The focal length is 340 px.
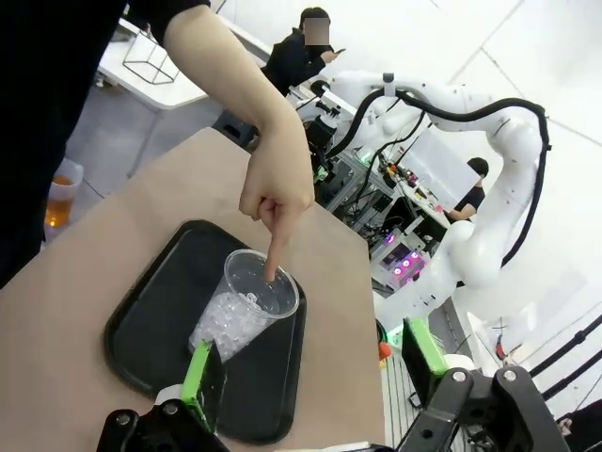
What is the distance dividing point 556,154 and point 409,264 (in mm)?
2369

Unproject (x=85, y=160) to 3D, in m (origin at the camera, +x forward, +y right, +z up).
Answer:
(1.657, -1.318, 0.497)

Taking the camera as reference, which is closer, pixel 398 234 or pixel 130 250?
pixel 130 250

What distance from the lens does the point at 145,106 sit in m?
2.478

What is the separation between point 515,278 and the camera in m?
3.056

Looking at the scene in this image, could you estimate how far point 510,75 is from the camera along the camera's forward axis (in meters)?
3.478

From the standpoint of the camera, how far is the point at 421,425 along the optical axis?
8.0 cm

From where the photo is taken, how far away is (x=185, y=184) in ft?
2.130

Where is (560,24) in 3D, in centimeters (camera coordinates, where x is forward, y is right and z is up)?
(288.9, 339.1, 297.0)

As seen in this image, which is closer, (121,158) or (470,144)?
(121,158)

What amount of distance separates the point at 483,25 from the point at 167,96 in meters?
4.129

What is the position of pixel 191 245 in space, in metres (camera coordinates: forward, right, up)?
(0.543, -0.195, -0.001)

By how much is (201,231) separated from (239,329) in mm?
277

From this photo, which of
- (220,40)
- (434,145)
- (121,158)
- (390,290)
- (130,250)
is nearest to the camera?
(220,40)

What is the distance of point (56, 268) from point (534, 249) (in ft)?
12.324

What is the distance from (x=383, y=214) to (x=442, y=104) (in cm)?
227.4

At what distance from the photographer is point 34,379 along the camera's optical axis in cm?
25.1

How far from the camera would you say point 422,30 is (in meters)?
3.300

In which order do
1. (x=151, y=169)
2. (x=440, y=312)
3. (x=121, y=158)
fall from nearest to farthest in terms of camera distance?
(x=151, y=169) < (x=121, y=158) < (x=440, y=312)

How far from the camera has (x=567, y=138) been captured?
3.072 metres

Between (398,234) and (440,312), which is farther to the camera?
(440,312)

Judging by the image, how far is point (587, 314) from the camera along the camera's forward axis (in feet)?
6.889

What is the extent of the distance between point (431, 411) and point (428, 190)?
288.3 cm
